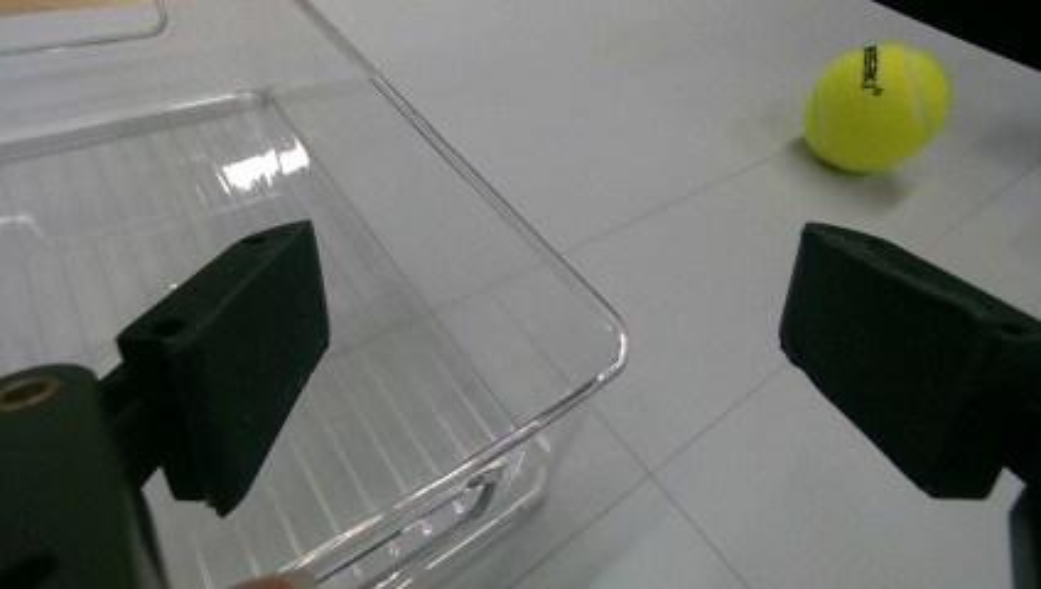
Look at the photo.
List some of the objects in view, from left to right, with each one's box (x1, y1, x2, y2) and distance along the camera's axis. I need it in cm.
clear plastic bin: [0, 0, 626, 587]; 18.4 cm
yellow tennis ball: [803, 44, 950, 172]; 26.8 cm

